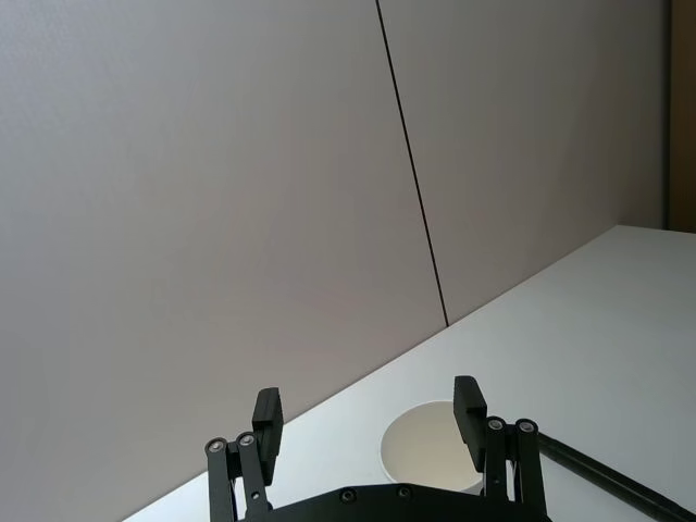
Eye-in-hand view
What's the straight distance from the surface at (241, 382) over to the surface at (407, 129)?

0.363 metres.

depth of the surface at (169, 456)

0.452 metres.

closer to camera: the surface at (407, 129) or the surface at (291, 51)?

The surface at (291, 51).

